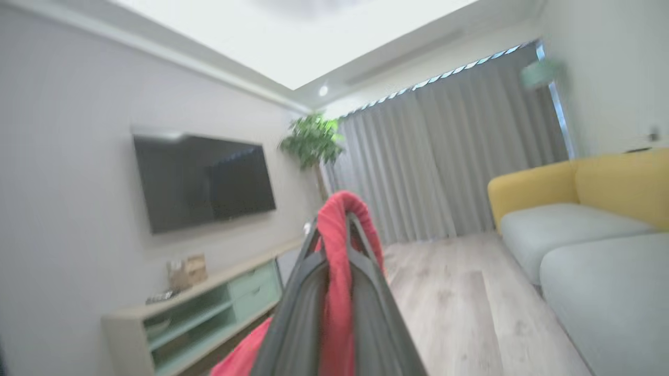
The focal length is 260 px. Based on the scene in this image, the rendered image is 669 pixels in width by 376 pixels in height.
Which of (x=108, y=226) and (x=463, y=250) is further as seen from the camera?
(x=463, y=250)

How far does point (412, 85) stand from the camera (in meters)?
3.372

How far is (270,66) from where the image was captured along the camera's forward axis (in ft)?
8.479

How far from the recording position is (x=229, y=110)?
2.485 meters

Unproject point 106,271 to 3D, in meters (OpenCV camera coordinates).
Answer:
(-1.290, 0.408, 1.395)

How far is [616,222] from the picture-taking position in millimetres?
1260

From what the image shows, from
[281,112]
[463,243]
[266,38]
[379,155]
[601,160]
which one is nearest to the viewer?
[601,160]

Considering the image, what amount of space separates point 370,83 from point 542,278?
3195 millimetres

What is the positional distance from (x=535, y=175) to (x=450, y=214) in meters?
1.164

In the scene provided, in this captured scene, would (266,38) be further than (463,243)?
No

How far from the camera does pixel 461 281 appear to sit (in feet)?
6.191

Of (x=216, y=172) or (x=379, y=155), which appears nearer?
(x=216, y=172)

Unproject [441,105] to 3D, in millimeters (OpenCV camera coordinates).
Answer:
(1378, -1206, 3257)

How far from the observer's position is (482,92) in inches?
120.21

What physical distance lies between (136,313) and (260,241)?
126.2 cm

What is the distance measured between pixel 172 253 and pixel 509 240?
7.974ft

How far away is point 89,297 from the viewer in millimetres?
1300

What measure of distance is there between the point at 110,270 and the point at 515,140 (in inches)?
152.98

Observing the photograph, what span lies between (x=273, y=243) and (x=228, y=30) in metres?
1.912

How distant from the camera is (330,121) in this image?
10.549ft

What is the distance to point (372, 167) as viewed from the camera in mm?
3695

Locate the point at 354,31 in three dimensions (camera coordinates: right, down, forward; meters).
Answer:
(0.184, -1.552, 2.325)

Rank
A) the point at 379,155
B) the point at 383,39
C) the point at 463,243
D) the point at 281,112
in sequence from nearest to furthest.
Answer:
the point at 383,39, the point at 463,243, the point at 281,112, the point at 379,155
